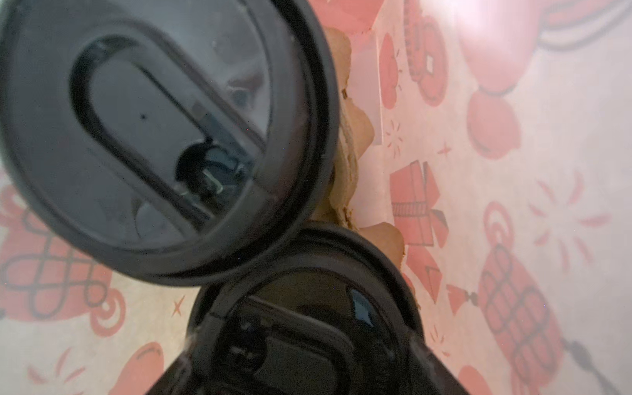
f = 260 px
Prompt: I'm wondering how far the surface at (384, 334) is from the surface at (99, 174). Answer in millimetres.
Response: 84 mm

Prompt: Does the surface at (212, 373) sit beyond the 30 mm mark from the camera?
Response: yes

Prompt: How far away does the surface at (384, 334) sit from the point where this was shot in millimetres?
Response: 76 mm

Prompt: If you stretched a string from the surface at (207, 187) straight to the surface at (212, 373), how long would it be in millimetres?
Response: 47 mm

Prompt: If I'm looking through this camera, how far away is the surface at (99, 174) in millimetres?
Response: 58 mm

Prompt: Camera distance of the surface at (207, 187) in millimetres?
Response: 60 mm

